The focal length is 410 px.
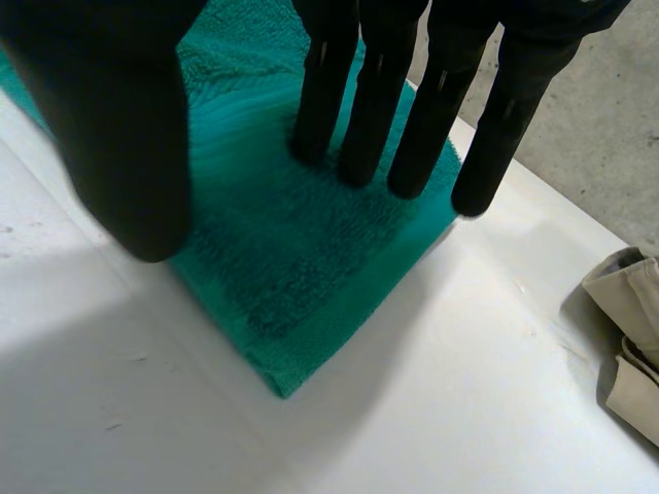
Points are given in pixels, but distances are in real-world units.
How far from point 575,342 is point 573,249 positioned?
0.156m

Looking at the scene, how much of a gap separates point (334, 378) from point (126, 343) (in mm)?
60

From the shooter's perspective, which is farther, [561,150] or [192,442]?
[561,150]

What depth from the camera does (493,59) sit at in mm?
525

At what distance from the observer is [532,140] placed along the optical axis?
20.79 inches

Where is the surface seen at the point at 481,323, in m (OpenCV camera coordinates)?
(0.069, 0.035, 0.179)

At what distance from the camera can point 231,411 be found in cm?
10.5

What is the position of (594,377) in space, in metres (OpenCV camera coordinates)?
(0.126, 0.063, 0.188)

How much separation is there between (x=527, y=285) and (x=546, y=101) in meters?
0.381

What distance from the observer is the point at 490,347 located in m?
0.169

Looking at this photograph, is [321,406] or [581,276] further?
[581,276]

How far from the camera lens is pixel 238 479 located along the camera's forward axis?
0.314ft

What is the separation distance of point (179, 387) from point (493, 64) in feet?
1.854

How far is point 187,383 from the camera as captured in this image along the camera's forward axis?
105 millimetres

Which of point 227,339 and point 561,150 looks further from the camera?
point 561,150

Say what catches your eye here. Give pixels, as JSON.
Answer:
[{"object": "green towel", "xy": [299, 247]}]

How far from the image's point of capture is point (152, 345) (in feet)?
0.354

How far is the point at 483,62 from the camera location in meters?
0.534
